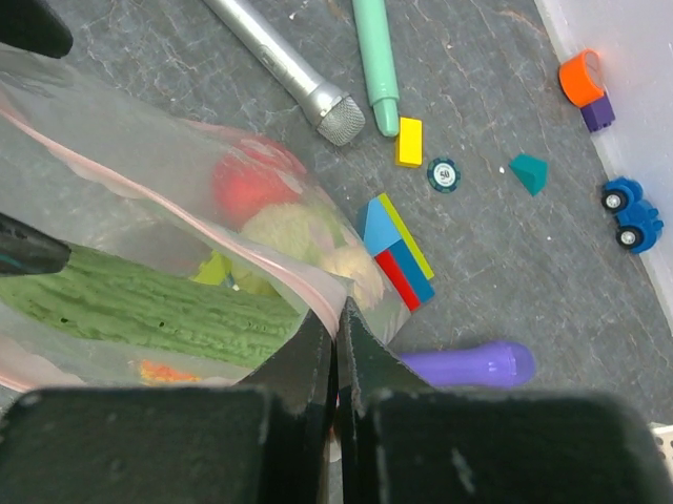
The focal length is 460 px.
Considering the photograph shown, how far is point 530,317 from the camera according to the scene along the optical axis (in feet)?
1.662

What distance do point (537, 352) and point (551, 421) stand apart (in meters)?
0.525

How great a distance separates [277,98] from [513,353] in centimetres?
34.7

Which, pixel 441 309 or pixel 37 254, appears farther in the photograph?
pixel 441 309

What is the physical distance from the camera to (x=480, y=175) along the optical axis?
51.4 cm

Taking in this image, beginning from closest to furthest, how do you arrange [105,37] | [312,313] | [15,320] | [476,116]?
[312,313], [15,320], [105,37], [476,116]

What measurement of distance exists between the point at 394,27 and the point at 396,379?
514 millimetres

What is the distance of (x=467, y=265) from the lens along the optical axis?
0.493 metres

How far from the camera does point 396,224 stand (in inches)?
17.41

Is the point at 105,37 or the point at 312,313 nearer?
the point at 312,313

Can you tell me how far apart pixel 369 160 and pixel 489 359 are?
23.5 cm

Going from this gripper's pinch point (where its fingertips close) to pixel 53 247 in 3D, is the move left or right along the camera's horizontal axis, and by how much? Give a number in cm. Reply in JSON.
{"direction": "left", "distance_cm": 8.4}

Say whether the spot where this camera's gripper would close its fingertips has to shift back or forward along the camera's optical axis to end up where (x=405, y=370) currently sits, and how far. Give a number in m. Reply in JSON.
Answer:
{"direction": "back", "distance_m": 0.063}

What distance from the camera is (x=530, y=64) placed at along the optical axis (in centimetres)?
55.9

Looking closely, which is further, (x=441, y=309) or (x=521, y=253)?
(x=521, y=253)

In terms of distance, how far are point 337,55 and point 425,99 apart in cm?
10.9

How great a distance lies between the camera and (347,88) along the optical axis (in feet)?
1.585

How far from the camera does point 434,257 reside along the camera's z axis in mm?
484

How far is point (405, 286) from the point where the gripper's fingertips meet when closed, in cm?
29.3

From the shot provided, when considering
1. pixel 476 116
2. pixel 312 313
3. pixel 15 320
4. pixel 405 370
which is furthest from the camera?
pixel 476 116

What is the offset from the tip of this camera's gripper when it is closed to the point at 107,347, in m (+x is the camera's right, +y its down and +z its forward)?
(-0.085, 0.018, 0.020)

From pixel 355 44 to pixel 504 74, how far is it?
0.189m

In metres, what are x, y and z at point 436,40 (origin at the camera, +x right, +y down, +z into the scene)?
(0.117, -0.246, 0.525)

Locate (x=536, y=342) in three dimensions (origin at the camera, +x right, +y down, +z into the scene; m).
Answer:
(0.224, 0.102, 0.504)

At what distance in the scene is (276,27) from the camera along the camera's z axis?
470 mm

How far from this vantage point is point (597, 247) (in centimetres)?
54.8

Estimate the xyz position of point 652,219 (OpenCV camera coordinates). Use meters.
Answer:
(0.383, -0.039, 0.543)
